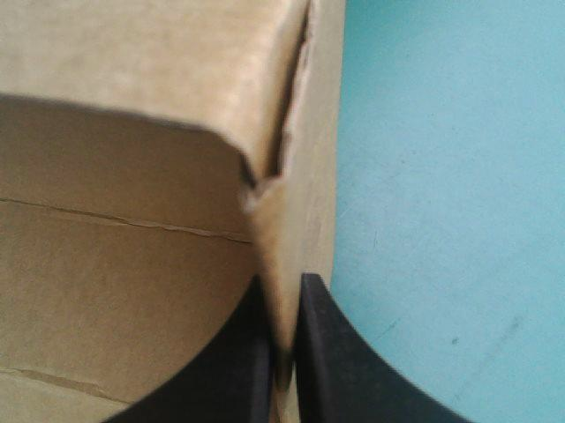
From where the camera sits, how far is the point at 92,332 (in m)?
0.221

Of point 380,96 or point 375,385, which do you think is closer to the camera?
point 375,385

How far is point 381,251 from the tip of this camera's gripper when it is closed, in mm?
167

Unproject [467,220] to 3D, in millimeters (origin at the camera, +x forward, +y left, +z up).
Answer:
(278, -118, -19)

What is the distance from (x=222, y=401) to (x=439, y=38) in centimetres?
30.3

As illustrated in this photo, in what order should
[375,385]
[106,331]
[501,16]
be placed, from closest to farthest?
[375,385], [106,331], [501,16]

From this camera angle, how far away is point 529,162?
11.17 inches

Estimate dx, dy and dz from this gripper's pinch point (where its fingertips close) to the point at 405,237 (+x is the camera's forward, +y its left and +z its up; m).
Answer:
(0.156, -0.078, 0.003)

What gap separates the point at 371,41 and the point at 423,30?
0.037m

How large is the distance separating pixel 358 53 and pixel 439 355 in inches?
8.06

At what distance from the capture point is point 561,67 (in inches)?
11.66

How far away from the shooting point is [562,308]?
264 mm

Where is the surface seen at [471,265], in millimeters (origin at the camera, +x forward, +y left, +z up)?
(272, -118, -46)

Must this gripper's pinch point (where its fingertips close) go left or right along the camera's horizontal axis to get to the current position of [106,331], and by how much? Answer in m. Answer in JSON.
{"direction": "left", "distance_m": 0.089}

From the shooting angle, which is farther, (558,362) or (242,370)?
(558,362)

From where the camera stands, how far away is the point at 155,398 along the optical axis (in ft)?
0.211

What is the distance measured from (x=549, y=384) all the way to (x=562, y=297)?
0.052 meters

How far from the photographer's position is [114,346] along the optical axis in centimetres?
21.8

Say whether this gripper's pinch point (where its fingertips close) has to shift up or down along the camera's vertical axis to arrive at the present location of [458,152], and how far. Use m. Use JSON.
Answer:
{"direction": "up", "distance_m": 0.058}

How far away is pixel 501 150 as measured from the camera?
287mm

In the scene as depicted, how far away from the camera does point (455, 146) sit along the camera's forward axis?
289 mm

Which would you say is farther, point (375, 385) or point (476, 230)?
point (476, 230)

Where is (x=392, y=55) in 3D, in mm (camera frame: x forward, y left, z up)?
(306, -77, 95)

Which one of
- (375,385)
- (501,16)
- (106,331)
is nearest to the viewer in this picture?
(375,385)

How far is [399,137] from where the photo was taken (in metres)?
0.293

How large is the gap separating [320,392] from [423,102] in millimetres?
263
